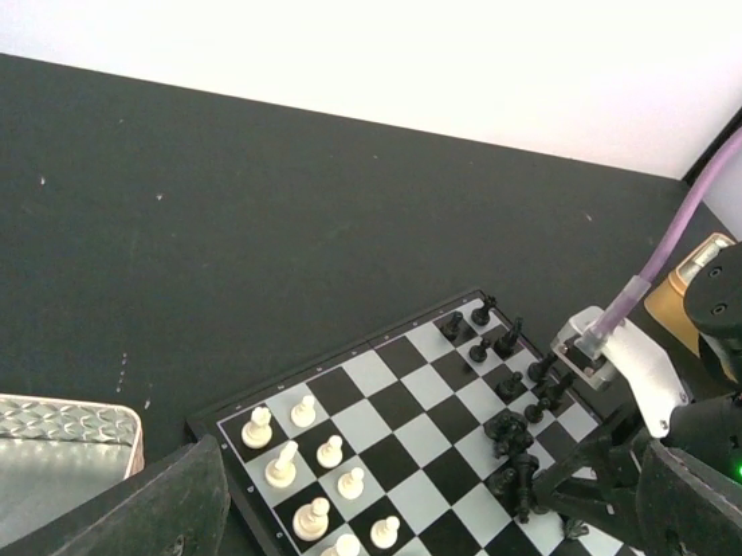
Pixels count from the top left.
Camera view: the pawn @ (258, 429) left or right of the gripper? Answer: left
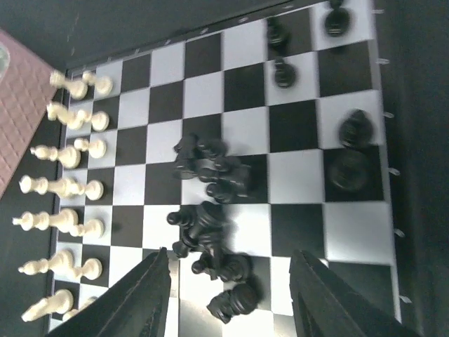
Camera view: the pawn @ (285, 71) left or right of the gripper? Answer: right
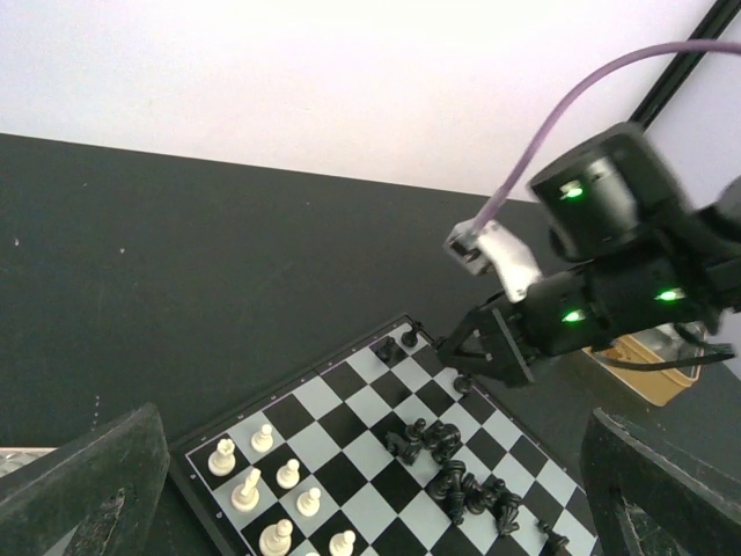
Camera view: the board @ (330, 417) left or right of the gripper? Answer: left
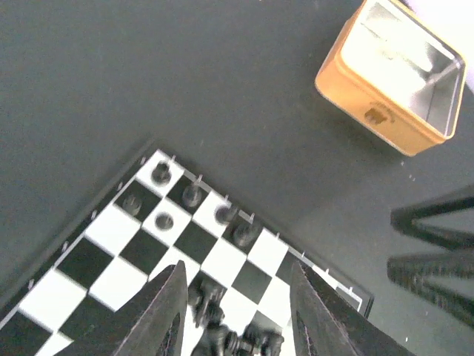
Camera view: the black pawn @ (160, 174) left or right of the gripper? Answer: left
